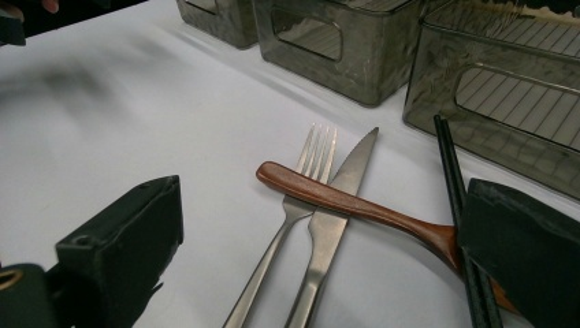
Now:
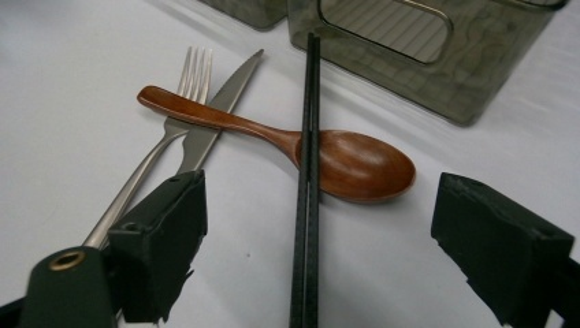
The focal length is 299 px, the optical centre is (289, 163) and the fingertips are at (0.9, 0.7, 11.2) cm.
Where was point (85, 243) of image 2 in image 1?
out of view
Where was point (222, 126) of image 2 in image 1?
[354, 212]
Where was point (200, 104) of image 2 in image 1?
[326, 185]
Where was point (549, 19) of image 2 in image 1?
out of view
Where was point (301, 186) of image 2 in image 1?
[473, 302]
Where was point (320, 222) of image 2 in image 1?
out of view
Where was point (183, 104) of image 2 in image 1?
[308, 184]
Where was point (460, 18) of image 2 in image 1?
out of view
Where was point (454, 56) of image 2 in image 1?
out of view
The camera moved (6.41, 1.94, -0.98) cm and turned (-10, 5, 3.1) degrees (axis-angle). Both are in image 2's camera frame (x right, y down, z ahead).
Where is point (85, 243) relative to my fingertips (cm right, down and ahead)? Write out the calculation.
In image 1: out of view, so can't triangulate
Depth: about 15.7 cm
Right of the camera: about -10.9 cm
Down from the camera: about 4.3 cm
Offset = (right, down, depth) - fingertips = (-10.9, 4.3, 15.7) - (0.9, 0.7, 11.2) = (-11.8, 3.6, 4.5) cm
If I closed now, would that point be between the fingertips? no
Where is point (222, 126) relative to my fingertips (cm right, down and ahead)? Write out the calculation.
In image 1: (354, 212)
Lens distortion: small
Without the rotation = (354, 212) rotated by (10, -5, -3.1) degrees = (328, 156)
Shift in x = 328 - 222 = 106 px
Pixels from centre = 328 - 289 = 39 px
Depth = (focal length * move right - pixels from centre * move ahead) / shift = (299 * 6.41 - 39 * (-0.98)) / 106 = (1916.59 - (-38.22)) / 106 = 1954.81 / 106 = 18.4 cm
Right of the camera = (x - centre x) * depth / focal length = (222 - 289) * 18.4 / 299 = -4.1 cm
Down from the camera = (y - centre y) * depth / focal length = (126 - 163) * 18.4 / 299 = -2.3 cm
Offset = (right, down, depth) - fingertips = (-4.1, -2.3, 18.4) - (0.9, 0.7, 11.2) = (-5.0, -3.0, 7.2) cm
If I closed now, would that point be between the fingertips? no
